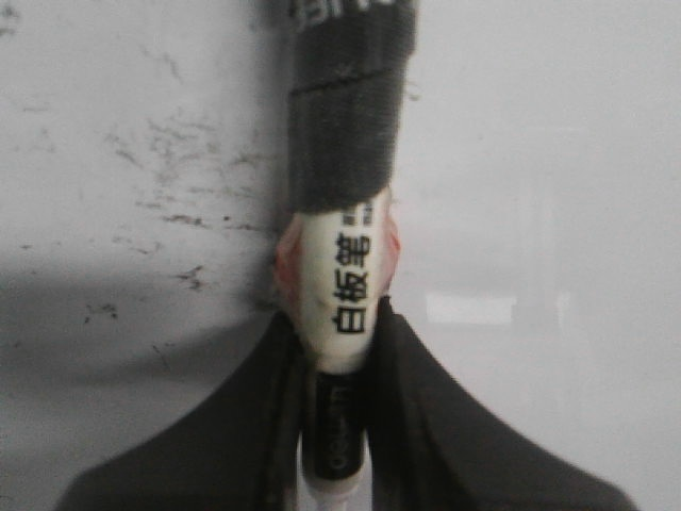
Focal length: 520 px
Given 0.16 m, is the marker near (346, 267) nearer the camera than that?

Yes.

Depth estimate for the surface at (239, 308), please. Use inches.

Approx. 5 in.

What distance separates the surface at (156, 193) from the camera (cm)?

Approx. 12 cm.

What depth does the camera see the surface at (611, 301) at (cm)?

Approx. 14 cm.

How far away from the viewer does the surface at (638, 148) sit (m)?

Approx. 0.12 m.

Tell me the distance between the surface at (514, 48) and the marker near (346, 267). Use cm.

Approx. 6 cm.

